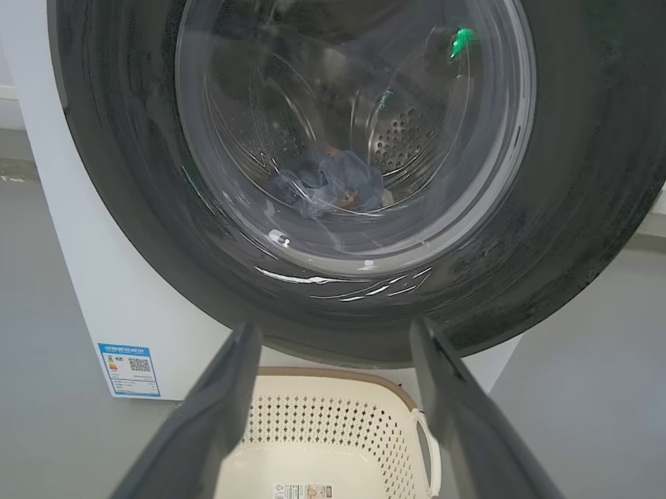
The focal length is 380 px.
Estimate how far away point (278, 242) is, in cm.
42.1
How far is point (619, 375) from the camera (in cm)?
76.6
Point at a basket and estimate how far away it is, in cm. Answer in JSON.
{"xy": [325, 492], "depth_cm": 50.3}
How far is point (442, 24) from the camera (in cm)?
33.3
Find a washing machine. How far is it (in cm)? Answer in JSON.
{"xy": [304, 105], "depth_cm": 38.4}
